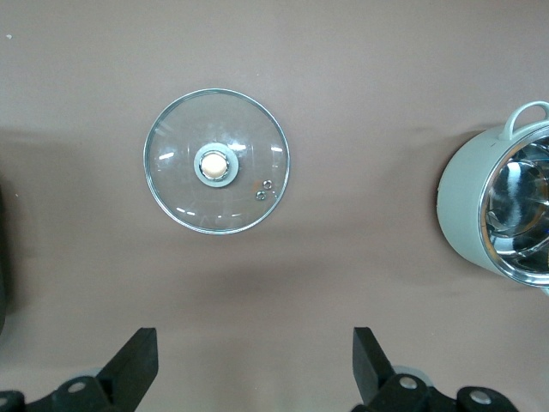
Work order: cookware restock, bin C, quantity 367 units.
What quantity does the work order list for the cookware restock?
It lists 367 units.
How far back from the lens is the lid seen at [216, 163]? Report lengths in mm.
507
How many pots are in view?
There is one pot, partly cut off at the right edge.
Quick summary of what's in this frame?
A round glass lid lies on a plain beige-grey surface with a pale green pot on its side to the right and black gripper fingers at the bottom.
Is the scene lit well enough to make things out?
Yes, the light is good enough to see things clearly, with some soft shadows.
